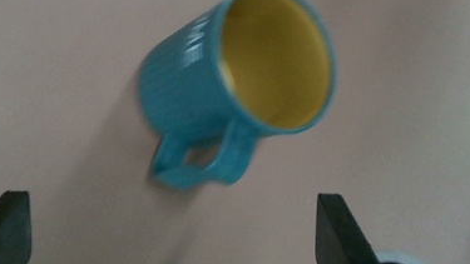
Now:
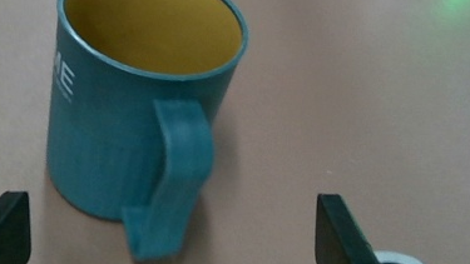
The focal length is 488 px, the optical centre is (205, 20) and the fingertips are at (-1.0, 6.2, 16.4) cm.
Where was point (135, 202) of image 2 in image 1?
[177, 139]
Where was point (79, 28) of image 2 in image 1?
[230, 11]
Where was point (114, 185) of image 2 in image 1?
[170, 123]
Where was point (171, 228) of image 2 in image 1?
[189, 180]
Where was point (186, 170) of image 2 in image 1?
[218, 170]
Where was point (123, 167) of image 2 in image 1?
[186, 122]
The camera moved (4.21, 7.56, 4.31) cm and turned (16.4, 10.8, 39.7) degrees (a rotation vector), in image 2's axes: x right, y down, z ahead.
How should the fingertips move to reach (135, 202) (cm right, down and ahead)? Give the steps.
In image 1: (177, 139)
Lens distortion: small
With the camera's turn undone = (177, 139) rotated by (-16.4, -10.8, -39.7) degrees = (227, 316)
Disparity in y = 316 - 202 = 114 px
Pixels from centre = 316 - 20 = 296 px
Depth = (focal length * move down - pixels from centre * move ahead) / disparity = (488 * 7.56 - 296 * 4.31) / 114 = (3689.28 - 1275.76) / 114 = 2413.52 / 114 = 21.2 cm
Right of the camera = (x - centre x) * depth / focal length = (135 - 205) * 21.2 / 488 = -3.0 cm
Down from the camera = (y - centre y) * depth / focal length = (202 - 20) * 21.2 / 488 = 7.9 cm
Offset = (right, down, depth) - fingertips = (-3.0, 7.9, 21.2) - (-1.0, 6.2, 16.4) = (-2.0, 1.7, 4.8) cm
Between the fingers? no
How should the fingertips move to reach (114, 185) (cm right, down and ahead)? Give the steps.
In image 1: (170, 123)
Lens distortion: small
With the camera's turn undone = (170, 123) rotated by (-16.4, -10.8, -39.7) degrees = (209, 306)
Disparity in y = 306 - 185 = 121 px
Pixels from centre = 306 - 20 = 286 px
Depth = (focal length * move down - pixels from centre * move ahead) / disparity = (488 * 7.56 - 286 * 4.31) / 121 = (3689.28 - 1232.66) / 121 = 2456.62 / 121 = 20.3 cm
Right of the camera = (x - centre x) * depth / focal length = (114 - 205) * 20.3 / 488 = -3.8 cm
Down from the camera = (y - centre y) * depth / focal length = (185 - 20) * 20.3 / 488 = 6.9 cm
Offset = (right, down, depth) - fingertips = (-3.8, 6.9, 20.3) - (-1.0, 6.2, 16.4) = (-2.8, 0.7, 3.9) cm
Between the fingers? no
